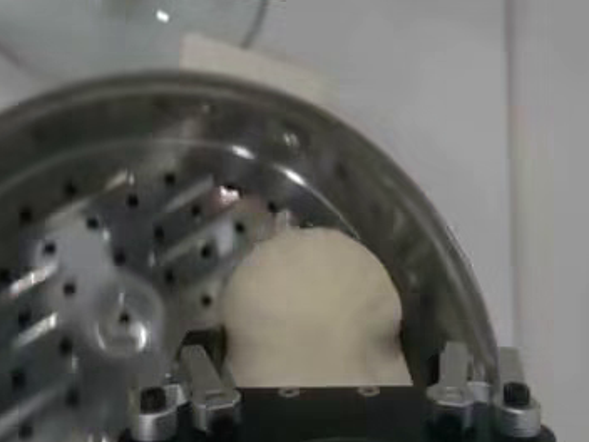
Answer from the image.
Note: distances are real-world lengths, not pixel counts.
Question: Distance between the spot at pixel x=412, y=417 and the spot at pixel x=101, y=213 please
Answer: 205 mm

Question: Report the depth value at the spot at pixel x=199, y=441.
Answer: 146 mm

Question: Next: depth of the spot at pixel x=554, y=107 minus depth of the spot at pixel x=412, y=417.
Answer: 416 mm

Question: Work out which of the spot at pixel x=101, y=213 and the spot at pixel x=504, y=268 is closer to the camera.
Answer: The spot at pixel x=101, y=213

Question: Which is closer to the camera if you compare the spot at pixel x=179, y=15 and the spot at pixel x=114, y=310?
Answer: The spot at pixel x=114, y=310

